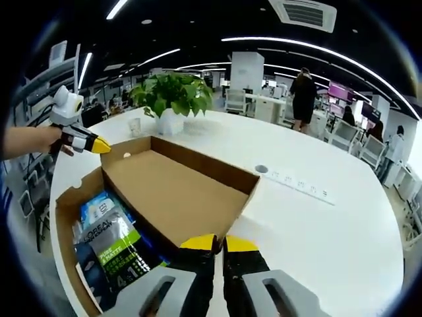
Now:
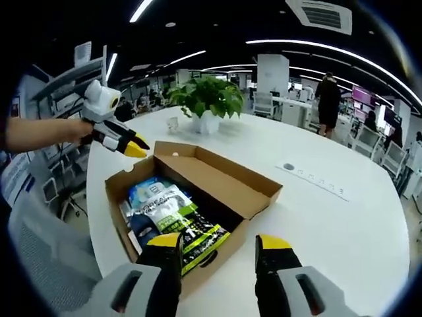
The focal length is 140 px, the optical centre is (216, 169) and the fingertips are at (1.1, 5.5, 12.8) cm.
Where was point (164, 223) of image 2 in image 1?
[105, 257]
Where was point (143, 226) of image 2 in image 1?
[87, 259]
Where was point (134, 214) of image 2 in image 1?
[80, 242]
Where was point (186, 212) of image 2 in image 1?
[134, 240]
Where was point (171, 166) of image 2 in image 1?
[114, 181]
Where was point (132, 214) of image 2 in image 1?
[78, 242]
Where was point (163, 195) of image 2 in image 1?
[106, 218]
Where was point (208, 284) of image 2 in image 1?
out of view
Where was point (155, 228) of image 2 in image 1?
[97, 262]
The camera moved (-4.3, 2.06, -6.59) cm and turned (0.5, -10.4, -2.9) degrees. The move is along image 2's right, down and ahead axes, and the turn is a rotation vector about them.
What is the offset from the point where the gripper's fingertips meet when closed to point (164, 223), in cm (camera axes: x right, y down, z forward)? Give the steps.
Match in image 1: (105, 257)
Lens distortion: too large to triangulate
Depth ≈ 19.7 cm
Right of the camera ≈ -8.3 cm
Down from the camera ≈ 8.5 cm
Offset = (right, down, depth) - fingertips = (-8.3, 8.5, 19.7) - (1.1, 5.5, 12.8) = (-9.4, 3.0, 6.9) cm
Is that point where the fingertips would close? no
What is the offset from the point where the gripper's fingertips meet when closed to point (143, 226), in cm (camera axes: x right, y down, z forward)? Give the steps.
Match in image 1: (87, 259)
Lens distortion: too large to triangulate
Depth ≈ 18.9 cm
Right of the camera ≈ -11.8 cm
Down from the camera ≈ 9.3 cm
Offset = (right, down, depth) - fingertips = (-11.8, 9.3, 18.9) - (1.1, 5.5, 12.8) = (-12.9, 3.8, 6.1) cm
Is that point where the fingertips would close? no
